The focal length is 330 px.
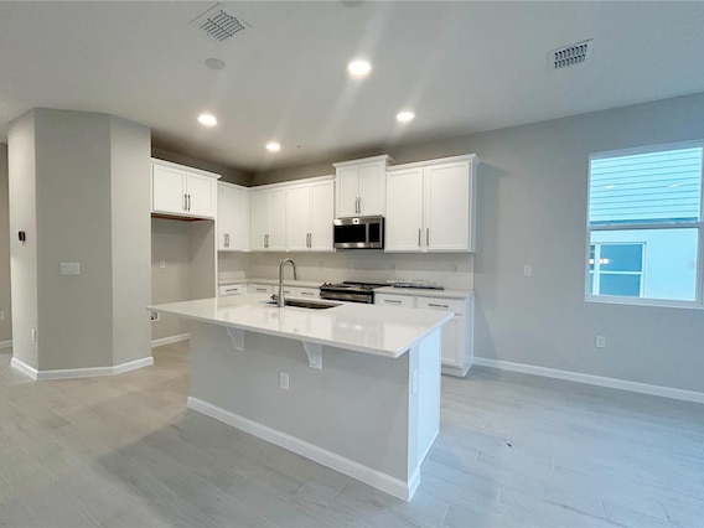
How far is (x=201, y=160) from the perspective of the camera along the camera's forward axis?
525cm

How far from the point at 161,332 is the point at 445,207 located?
436cm

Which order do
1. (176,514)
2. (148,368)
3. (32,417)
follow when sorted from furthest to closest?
(148,368) > (32,417) > (176,514)

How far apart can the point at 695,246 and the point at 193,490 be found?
465 cm

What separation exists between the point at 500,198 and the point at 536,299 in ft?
4.04

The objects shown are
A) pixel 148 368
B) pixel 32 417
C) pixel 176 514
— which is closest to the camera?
pixel 176 514

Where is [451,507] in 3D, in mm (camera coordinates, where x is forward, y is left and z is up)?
(1815, -531, -1308)

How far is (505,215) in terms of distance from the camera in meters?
4.02

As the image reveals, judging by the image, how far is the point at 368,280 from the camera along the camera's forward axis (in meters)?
4.89

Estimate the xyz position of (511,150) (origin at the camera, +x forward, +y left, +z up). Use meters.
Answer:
(3.98, -1.85, 1.32)

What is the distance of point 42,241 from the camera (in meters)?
3.31

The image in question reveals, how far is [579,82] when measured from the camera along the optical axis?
9.65ft

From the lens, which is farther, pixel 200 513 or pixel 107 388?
pixel 107 388

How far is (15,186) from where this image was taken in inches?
141

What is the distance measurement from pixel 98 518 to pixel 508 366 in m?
3.93

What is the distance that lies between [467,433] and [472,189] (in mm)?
2581

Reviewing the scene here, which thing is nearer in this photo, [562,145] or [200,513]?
[200,513]

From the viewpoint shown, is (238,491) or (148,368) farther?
(148,368)

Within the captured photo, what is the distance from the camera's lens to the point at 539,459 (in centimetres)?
228

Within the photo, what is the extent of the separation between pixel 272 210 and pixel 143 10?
349 centimetres

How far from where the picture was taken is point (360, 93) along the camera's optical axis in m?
3.06

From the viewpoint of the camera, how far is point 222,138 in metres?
4.22

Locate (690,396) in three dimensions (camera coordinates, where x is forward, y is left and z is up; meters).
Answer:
(3.24, -3.13, -1.22)
